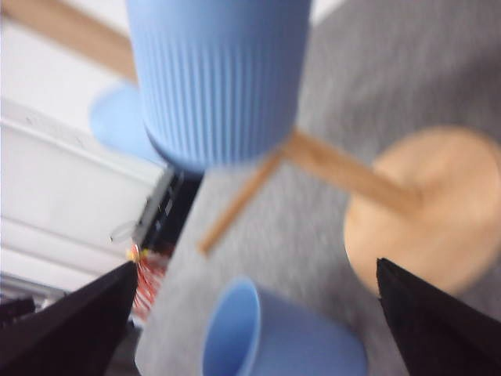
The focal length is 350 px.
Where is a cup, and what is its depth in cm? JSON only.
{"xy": [261, 334], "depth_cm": 22.6}
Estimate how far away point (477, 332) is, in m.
0.08
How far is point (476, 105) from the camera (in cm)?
28.9
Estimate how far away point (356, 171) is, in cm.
24.9
